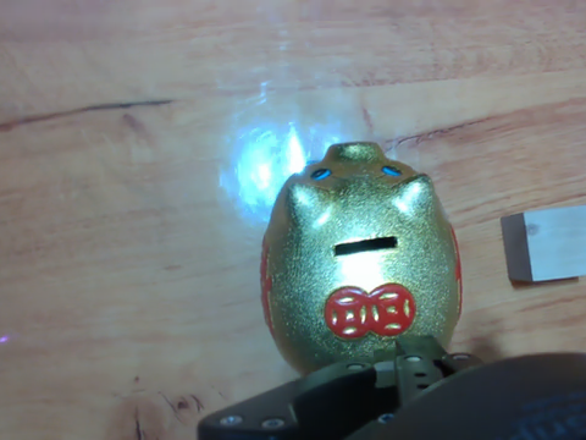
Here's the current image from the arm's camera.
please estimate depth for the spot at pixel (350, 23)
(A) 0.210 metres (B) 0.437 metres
B
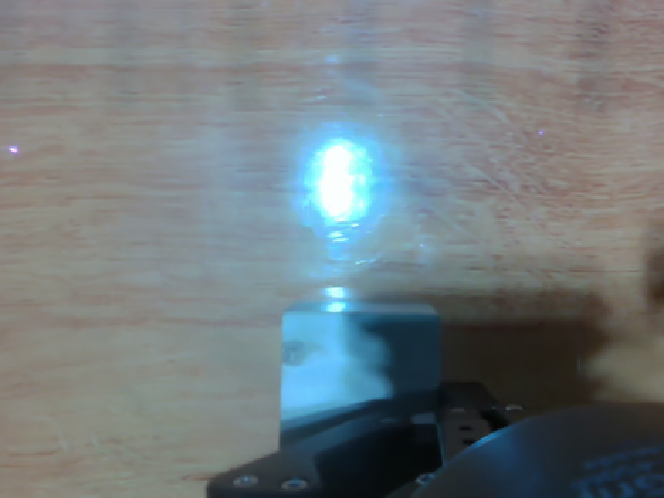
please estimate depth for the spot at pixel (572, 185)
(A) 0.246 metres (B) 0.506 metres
A
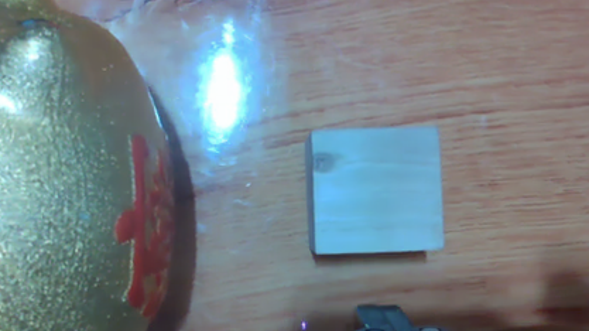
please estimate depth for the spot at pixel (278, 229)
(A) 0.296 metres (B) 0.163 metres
A
